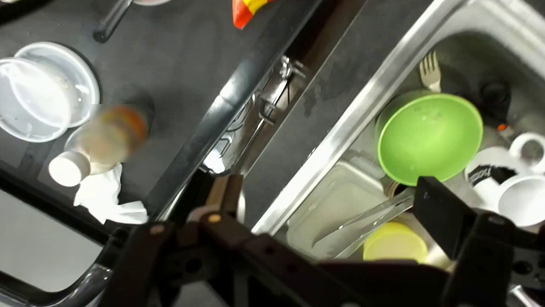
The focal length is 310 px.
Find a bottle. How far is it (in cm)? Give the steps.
Location: (104, 141)
Edges: (85, 124), (113, 167)
Span in the image = sqrt((113 - 85)^2 + (167 - 124)^2) = 51 px
Actual span: about 6.7 cm
Distance from the camera = focal length * actual span / span in the image = 310 * 6.7 / 51 = 40.7 cm
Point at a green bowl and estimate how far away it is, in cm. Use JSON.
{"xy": [428, 131], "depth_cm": 48.6}
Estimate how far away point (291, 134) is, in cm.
41.1
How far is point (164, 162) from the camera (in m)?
0.484
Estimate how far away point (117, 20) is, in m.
0.395
